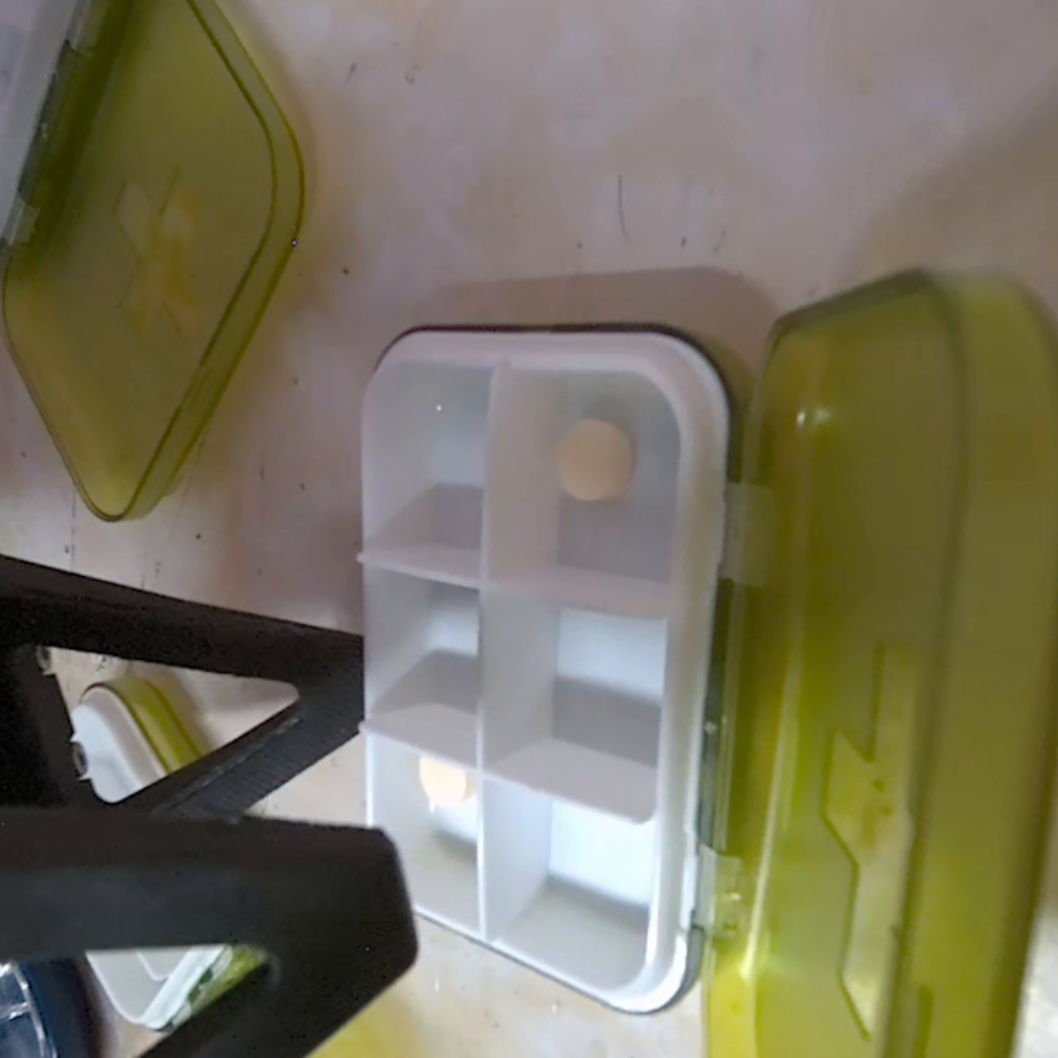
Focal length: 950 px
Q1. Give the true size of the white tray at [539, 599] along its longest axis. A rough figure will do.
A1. 4 inches

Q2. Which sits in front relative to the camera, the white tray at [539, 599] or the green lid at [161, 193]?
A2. The white tray

